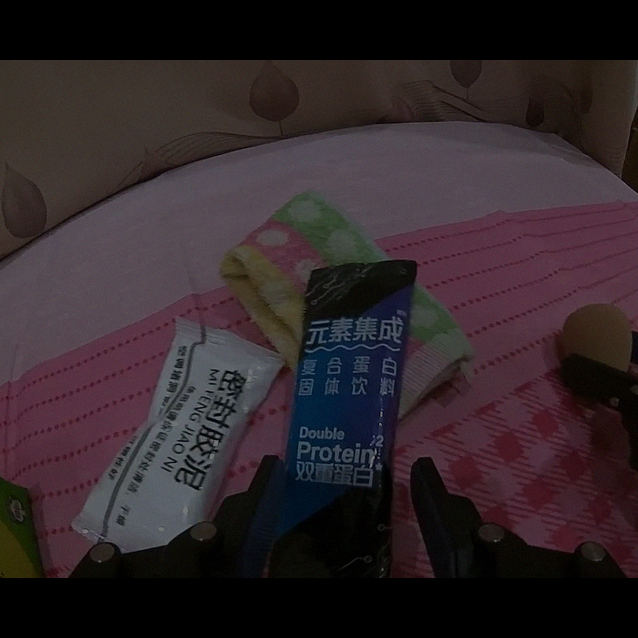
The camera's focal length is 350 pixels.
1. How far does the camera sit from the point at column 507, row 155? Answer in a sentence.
The point at column 507, row 155 appears at a camera distance of 0.341 m.
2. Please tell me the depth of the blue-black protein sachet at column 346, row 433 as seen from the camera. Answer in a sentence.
The blue-black protein sachet at column 346, row 433 sits 0.115 m from the camera.
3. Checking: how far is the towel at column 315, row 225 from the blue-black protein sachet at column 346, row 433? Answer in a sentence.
The towel at column 315, row 225 and the blue-black protein sachet at column 346, row 433 are 0.102 m apart.
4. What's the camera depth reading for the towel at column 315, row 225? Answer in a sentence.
The towel at column 315, row 225 appears at a camera distance of 0.170 m.
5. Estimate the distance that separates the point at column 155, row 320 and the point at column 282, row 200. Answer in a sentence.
As the crow flies, the point at column 155, row 320 to the point at column 282, row 200 is 0.136 m.
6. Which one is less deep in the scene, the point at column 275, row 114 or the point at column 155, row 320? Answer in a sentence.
Comparing how far the point at column 275, row 114 and the point at column 155, row 320 are from the camera, the nearer is the point at column 155, row 320.
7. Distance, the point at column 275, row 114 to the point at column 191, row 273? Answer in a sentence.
The direct distance between the point at column 275, row 114 and the point at column 191, row 273 works out to 0.222 m.
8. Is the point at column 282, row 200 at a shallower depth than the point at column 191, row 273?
No.
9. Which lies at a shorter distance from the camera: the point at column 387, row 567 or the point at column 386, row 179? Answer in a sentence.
Looking at the point at column 387, row 567 and the point at column 386, row 179, the camera sits closer to the point at column 387, row 567.
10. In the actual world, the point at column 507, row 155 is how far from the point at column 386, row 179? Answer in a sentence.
A string stretched from the point at column 507, row 155 to the point at column 386, row 179 would measure 0.186 m.
